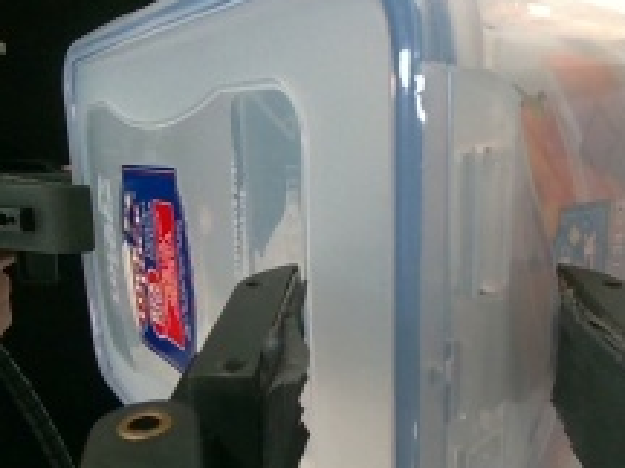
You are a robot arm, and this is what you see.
Q: Out of the spot at 175,88 and the spot at 270,82, which is closer in?
A: The spot at 270,82, it seems.
Q: Distance from camera: which is greater, the spot at 623,426 or the spot at 186,299?
A: It's the spot at 186,299.
Q: Please verify whether the lens is less than 7.6 cm from the spot at 588,122. Answer yes or no.
A: no
Q: From the camera, how far is the spot at 557,353? I need it in centimetres. A rough figure will do.
A: Close to 9 cm.
Q: Checking: how far is the spot at 406,287 from my camera right now? I need it in centimetres. A rough figure will do.
A: Depth: 8 cm.
